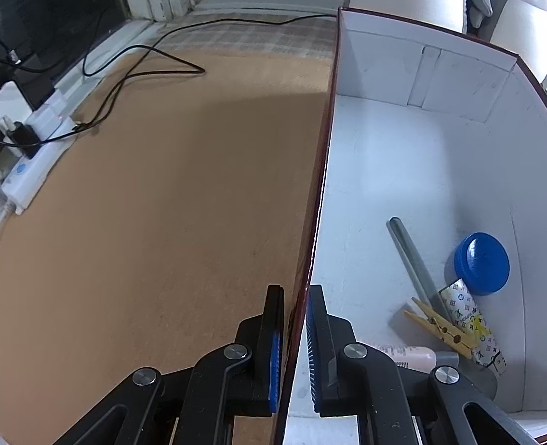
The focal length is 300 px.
### I'd like the distance from the camera to the pale bottle at (406, 355).
[A] 0.481m
[B] 0.152m
[C] 0.270m
B

### Identify whichever of the grey rod at (411, 256) and the wooden clothespin at (438, 326) lies farther from the camera.
[A] the wooden clothespin
[B] the grey rod
B

### What depth does the camera see the surface at (508, 205) at?
[A] 0.432m
[B] 0.874m
[C] 0.214m
C

### Check if the blue round lid at (484, 256) is closer to camera than the surface at (238, 344).
[A] No
[B] Yes
A

### For this image, is the patterned packet at (469, 316) less than 0.09m away from the camera?
[A] Yes
[B] No
B

### Q: distance between the pale bottle at (406, 355) and the surface at (77, 46)?
[A] 1.217m
[B] 0.570m
B

